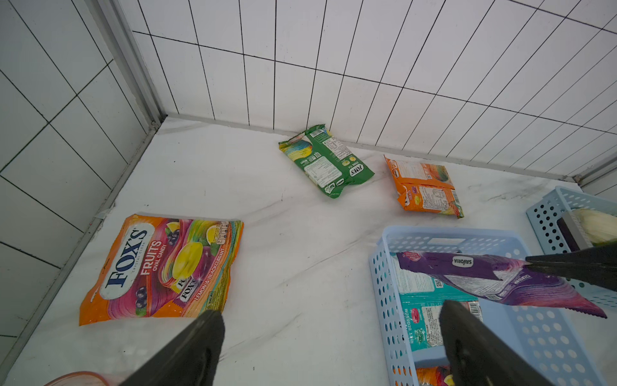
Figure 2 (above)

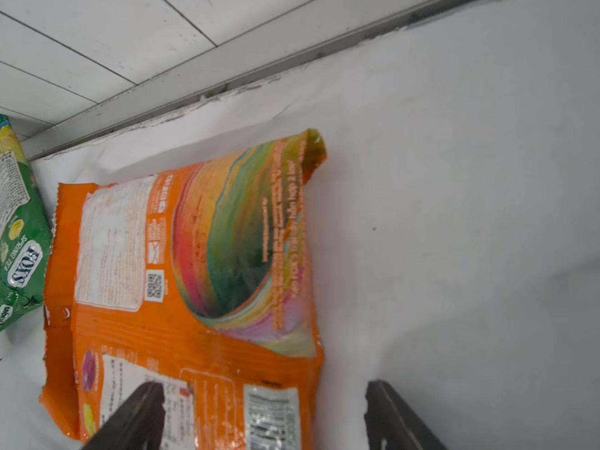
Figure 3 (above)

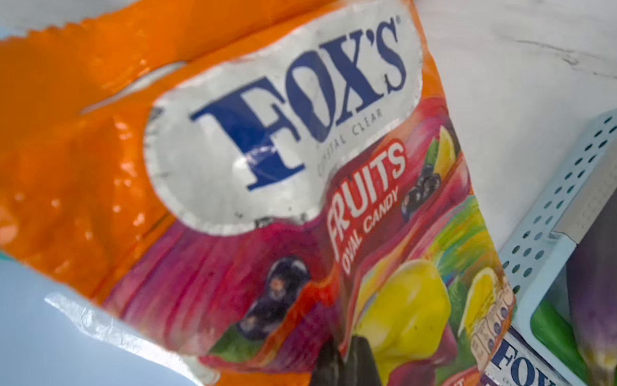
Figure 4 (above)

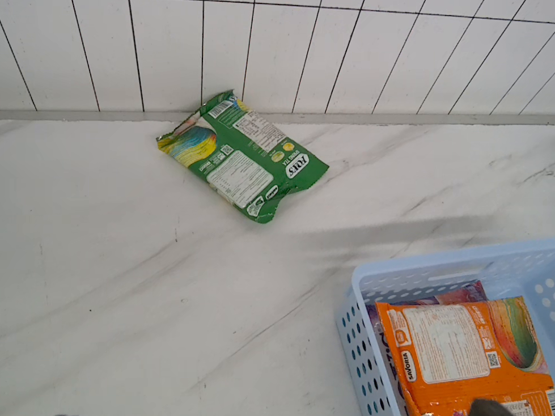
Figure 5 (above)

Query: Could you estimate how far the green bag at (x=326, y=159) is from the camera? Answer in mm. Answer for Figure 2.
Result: 456 mm
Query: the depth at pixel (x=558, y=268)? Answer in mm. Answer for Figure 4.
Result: 204 mm
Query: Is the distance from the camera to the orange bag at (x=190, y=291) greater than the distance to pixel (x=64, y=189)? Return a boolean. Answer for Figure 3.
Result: false
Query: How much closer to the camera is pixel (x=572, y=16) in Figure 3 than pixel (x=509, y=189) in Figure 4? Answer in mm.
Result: 201 mm
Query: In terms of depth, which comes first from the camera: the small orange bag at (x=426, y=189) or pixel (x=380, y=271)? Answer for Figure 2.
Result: pixel (x=380, y=271)
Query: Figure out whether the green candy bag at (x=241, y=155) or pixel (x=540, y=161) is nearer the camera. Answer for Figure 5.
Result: the green candy bag at (x=241, y=155)
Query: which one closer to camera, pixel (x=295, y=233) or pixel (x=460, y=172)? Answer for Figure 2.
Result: pixel (x=295, y=233)
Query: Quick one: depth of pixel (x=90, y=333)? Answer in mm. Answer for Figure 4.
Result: 285 mm
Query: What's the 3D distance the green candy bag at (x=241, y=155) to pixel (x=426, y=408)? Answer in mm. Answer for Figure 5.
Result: 304 mm
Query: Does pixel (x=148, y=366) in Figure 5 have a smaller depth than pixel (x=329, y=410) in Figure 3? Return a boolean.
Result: false
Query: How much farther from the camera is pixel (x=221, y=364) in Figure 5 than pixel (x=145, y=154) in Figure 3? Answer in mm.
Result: 186 mm
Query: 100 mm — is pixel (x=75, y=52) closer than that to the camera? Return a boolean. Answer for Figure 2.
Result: false
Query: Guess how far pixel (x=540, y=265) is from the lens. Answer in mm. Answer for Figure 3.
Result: 86 mm
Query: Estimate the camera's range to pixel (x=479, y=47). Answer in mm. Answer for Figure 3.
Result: 96 mm
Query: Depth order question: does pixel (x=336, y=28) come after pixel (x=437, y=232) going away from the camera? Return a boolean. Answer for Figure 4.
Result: false
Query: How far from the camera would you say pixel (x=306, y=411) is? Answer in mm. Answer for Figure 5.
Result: 349 mm
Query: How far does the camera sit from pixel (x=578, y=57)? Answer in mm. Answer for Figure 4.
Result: 286 mm
